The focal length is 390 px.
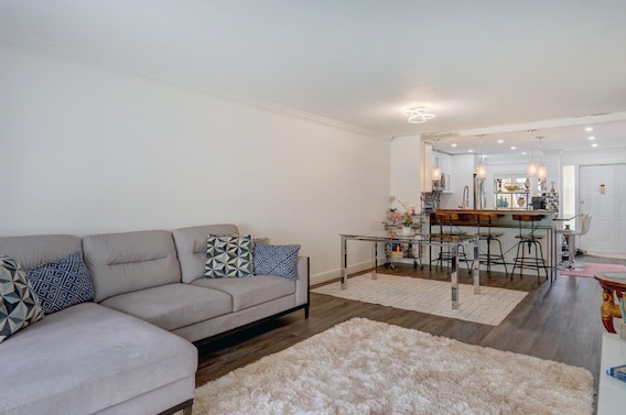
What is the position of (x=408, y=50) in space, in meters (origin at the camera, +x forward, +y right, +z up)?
(3.07, 0.77, 1.28)

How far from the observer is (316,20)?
8.46ft

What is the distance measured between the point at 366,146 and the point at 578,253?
5.71m

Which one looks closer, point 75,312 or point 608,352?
point 608,352

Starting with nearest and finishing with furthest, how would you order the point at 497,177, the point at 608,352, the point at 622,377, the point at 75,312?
the point at 622,377
the point at 608,352
the point at 75,312
the point at 497,177

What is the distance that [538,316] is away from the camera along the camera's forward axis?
4.04 m

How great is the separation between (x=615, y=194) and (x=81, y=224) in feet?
34.3

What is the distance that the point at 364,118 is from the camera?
5.75 m

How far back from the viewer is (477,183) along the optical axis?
412 inches

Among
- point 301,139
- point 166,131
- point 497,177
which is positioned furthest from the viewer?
point 497,177

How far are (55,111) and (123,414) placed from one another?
2.49 metres

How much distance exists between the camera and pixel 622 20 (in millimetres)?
2527

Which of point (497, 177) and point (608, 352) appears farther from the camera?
point (497, 177)

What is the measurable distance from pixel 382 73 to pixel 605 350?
2756 millimetres

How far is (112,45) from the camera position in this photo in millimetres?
3102

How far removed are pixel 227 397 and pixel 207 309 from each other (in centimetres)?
78

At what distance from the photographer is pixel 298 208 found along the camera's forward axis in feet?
17.6

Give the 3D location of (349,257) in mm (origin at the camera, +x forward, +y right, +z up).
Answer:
(6454, 620, -827)

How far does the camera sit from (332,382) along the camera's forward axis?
257cm

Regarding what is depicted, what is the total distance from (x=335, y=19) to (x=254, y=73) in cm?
136

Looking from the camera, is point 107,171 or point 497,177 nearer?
point 107,171

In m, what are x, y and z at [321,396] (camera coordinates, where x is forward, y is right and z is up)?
(2.37, 0.05, -1.15)

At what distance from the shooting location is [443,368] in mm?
2757
